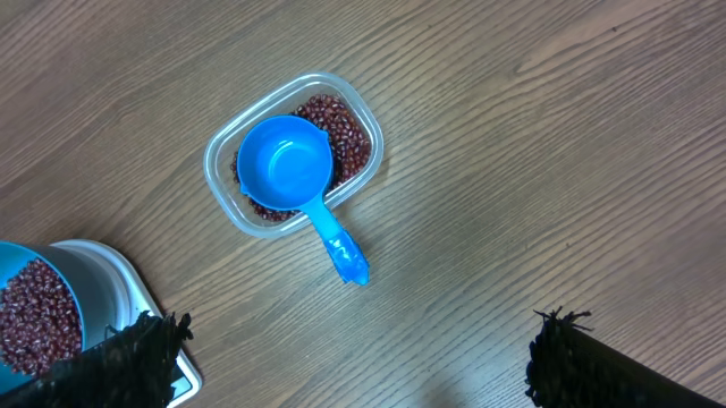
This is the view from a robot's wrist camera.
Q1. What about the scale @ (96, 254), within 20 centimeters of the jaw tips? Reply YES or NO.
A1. NO

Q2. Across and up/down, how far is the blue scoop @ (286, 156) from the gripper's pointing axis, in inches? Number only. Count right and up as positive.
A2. [-3.0, -1.7]

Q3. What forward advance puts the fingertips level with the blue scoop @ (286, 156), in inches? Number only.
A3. 11.4

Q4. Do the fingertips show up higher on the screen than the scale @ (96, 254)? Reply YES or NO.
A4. NO

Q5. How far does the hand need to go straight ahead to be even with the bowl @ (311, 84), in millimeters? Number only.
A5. 290

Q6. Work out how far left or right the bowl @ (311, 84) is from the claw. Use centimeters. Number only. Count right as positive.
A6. -4.8

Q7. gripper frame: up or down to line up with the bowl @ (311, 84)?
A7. up

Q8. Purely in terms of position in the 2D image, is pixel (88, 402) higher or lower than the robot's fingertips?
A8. lower

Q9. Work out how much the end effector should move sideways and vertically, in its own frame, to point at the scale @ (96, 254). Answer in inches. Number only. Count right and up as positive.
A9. [-11.2, -5.6]

